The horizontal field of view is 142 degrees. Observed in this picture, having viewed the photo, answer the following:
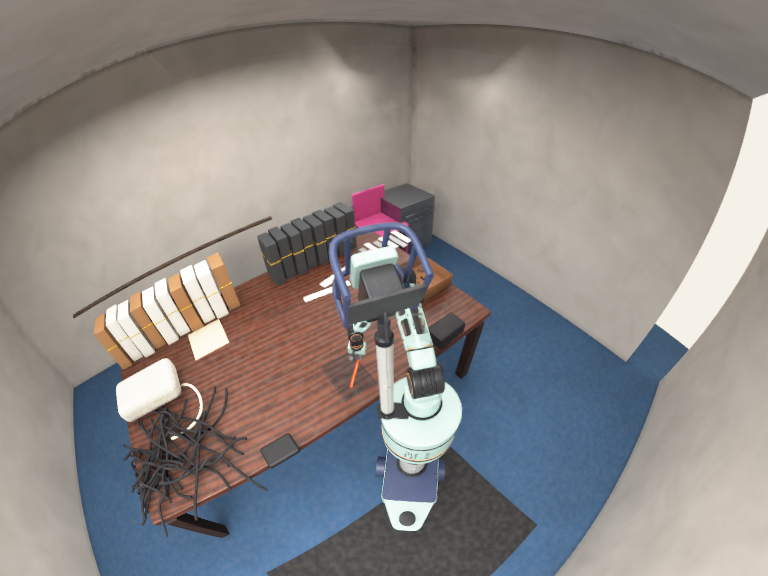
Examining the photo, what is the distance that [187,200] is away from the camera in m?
2.330

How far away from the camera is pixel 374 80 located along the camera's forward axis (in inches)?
111.60

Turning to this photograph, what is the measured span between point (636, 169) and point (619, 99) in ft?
1.867

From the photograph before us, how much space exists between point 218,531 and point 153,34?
3130 millimetres

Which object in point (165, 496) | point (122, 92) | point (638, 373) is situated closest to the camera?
point (165, 496)

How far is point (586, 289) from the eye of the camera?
2.591 meters

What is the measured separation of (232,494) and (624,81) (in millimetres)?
4215

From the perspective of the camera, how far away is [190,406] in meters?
1.442

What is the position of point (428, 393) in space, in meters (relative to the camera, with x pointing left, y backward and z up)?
(-0.160, -1.061, -0.380)

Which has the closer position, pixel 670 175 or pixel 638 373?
pixel 670 175

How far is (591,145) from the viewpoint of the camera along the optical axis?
6.437 feet

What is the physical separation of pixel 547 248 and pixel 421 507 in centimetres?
256.7

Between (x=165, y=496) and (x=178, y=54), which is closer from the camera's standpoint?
(x=165, y=496)

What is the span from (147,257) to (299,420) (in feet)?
7.250

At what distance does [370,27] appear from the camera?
240.5cm

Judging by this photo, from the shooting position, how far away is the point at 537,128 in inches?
90.12

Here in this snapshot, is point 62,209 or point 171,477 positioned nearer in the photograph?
point 171,477

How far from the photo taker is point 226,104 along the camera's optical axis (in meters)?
2.093

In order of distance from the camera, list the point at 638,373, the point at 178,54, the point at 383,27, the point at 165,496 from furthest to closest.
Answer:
the point at 383,27 > the point at 638,373 > the point at 178,54 > the point at 165,496

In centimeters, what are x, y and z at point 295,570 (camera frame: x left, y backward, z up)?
(56.3, -132.4, -179.8)

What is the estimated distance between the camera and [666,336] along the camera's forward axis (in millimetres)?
2608

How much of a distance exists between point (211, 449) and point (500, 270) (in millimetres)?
3305

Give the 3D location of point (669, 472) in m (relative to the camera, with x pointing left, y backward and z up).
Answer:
(-1.652, -1.001, -1.068)
